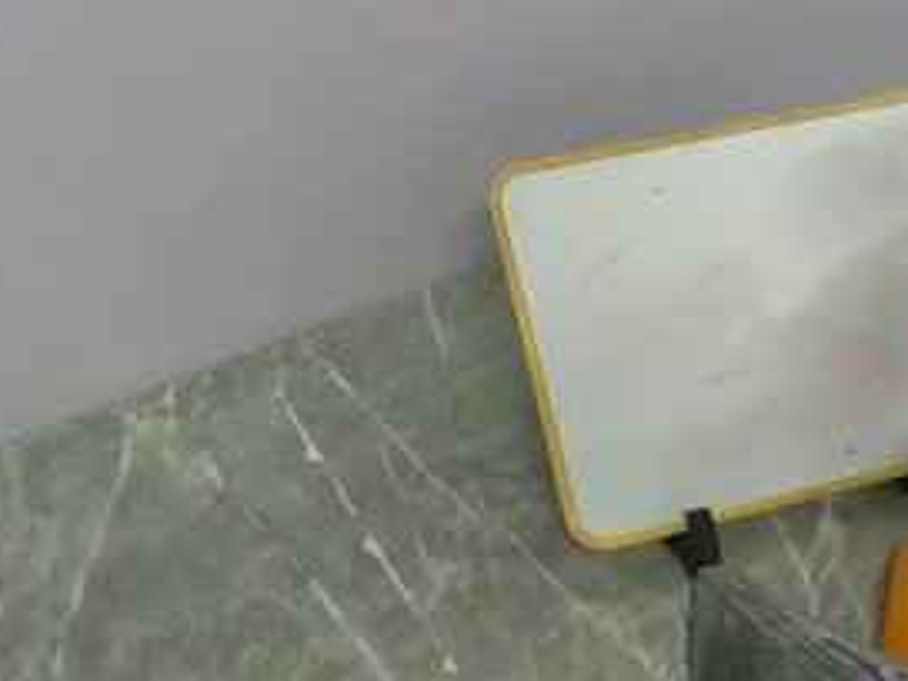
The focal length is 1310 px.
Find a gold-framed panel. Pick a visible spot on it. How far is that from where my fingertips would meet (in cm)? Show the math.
Where the fingertips would meet: pixel (358, 597), depth: about 14.9 cm
Gold-framed panel: pixel (752, 308), depth: about 71.7 cm
Ahead = object depth - fingertip depth = 71.7 - 14.9 = 56.8 cm
Right of the fingertips: about 22.1 cm
Down from the fingertips: about -8.7 cm
Total distance = sqrt(ahead^2 + right^2 + down^2) = sqrt(56.8^2 + 22.1^2 + (-8.7)^2) = 61.6 cm
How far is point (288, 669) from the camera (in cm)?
67.6
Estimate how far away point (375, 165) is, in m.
0.748
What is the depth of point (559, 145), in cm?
80.8
